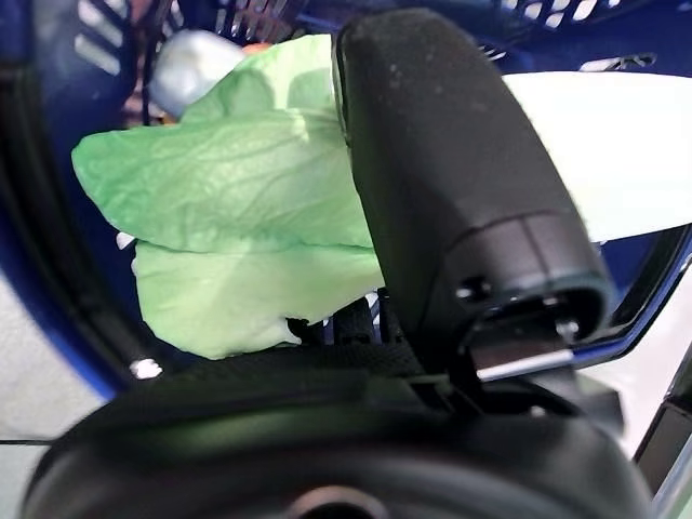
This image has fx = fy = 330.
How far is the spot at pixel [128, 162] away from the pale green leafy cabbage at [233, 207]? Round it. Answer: around 4 centimetres
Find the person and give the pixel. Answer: no person in view
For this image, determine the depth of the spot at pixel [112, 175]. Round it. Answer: around 13 centimetres
